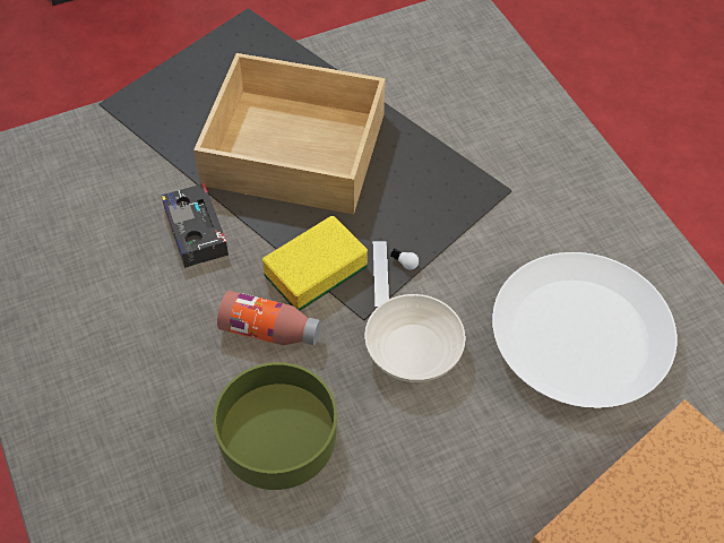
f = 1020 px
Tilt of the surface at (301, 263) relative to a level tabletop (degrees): 0
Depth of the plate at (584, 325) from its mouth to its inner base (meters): 0.02
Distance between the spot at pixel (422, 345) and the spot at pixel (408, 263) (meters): 0.11
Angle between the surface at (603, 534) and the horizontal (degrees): 0
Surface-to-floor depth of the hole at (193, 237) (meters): 0.01
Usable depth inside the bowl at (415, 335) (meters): 0.03
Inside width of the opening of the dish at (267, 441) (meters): 0.13
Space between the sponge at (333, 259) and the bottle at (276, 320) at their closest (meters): 0.01
